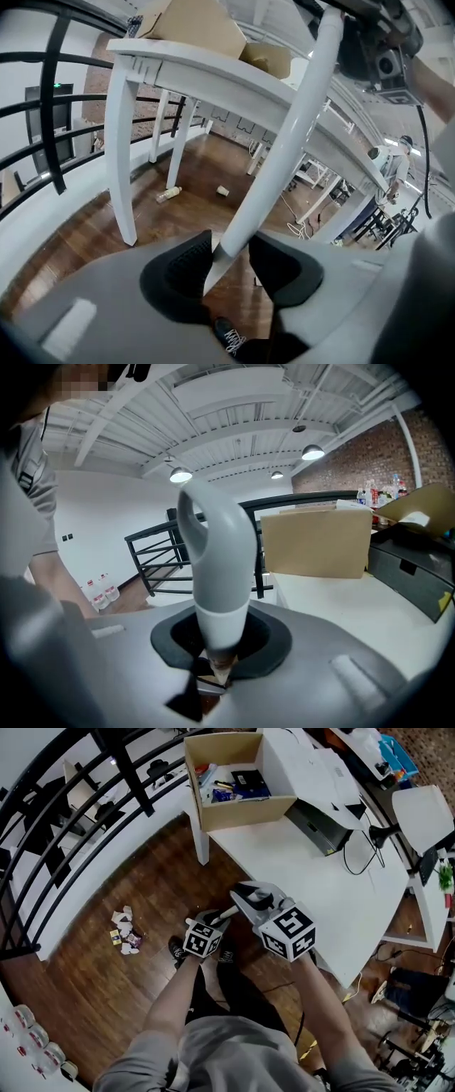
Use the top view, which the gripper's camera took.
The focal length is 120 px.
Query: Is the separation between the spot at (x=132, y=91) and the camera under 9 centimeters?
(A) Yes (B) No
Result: B
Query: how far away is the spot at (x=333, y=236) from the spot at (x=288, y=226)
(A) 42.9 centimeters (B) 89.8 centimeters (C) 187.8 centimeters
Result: B
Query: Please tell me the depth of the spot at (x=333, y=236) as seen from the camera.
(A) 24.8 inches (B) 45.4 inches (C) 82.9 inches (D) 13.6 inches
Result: D
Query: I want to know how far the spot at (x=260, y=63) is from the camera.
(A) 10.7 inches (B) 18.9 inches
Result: A
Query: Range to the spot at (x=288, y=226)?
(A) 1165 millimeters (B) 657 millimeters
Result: A
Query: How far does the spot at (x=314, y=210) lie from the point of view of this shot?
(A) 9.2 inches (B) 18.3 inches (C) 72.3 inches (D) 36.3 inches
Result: C
